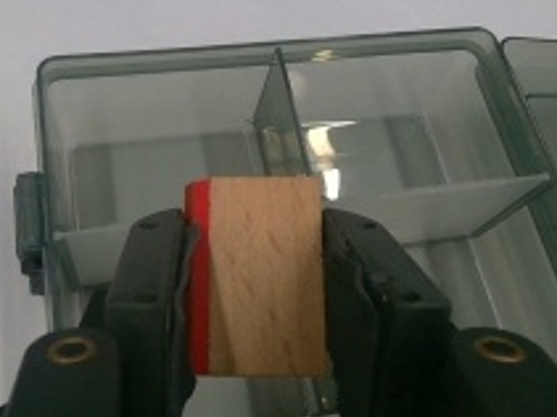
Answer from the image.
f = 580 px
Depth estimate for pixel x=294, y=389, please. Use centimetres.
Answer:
About 16.4 centimetres.
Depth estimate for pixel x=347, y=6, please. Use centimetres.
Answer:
About 22.7 centimetres.
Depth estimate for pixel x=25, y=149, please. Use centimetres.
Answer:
About 17.5 centimetres.
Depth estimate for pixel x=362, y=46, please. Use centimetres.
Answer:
About 16.8 centimetres.
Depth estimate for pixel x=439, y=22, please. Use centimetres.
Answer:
About 23.4 centimetres.
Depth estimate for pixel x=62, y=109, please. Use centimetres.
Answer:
About 16.1 centimetres.
